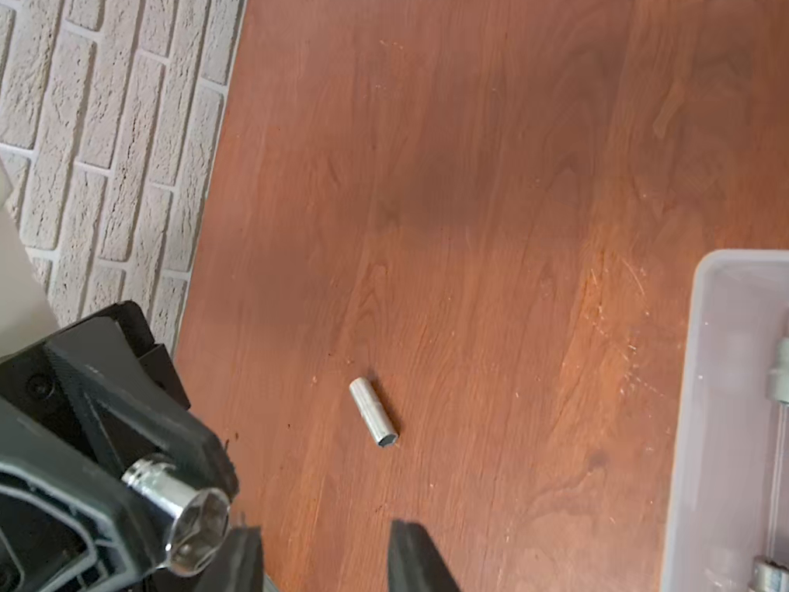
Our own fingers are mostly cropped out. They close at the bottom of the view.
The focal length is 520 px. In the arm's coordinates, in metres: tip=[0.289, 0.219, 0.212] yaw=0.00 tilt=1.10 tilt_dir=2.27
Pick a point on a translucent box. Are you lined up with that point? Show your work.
Translucent box: pixel (682, 447)
Spot straight below the gripper: (716, 487)
Error right in the image ≈ 0.013 m (as if seen from straight overhead; perspective puts the point's pixel left of the landing spot)
Error up in the image ≈ 0.016 m
Image right, in the arm's axes = (cos(yaw), sin(yaw)) = (cos(0.00), sin(0.00)) = (1.000, 0.000)
Image up, in the arm's axes = (-sin(yaw), cos(yaw)) = (0.000, 1.000)
Move = error right × image right + error up × image up = 0.013 × (1.000, 0.000) + 0.016 × (0.000, 1.000) = (0.013, 0.016) m
Target = tip + move = (0.289, 0.219) + (0.013, 0.016) = (0.302, 0.235) m
Distance to move = √(0.013² + 0.016²) = 0.021 m
Lined up (within 0.02 m)? 0.021 ≥ 0.02, so no
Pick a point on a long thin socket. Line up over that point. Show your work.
Long thin socket: pixel (373, 412)
Spot straight below the gripper: (716, 487)
Error right in the image ≈ -0.196 m
Error up in the image ≈ 0.030 m
Image right, in the arm's axes = (cos(yaw), sin(yaw)) = (cos(0.00), sin(0.00)) = (1.000, 0.000)
Image up, in the arm's axes = (-sin(yaw), cos(yaw)) = (0.000, 1.000)
Move = error right × image right + error up × image up = -0.196 × (1.000, 0.000) + 0.030 × (0.000, 1.000) = (-0.196, 0.030) m
Target = tip + move = (0.289, 0.219) + (-0.196, 0.030) = (0.093, 0.249) m
Distance to move = √((-0.196)² + 0.030²) = 0.198 m
Lined up already (within 0.02 m)? 0.198 ≥ 0.02, so no
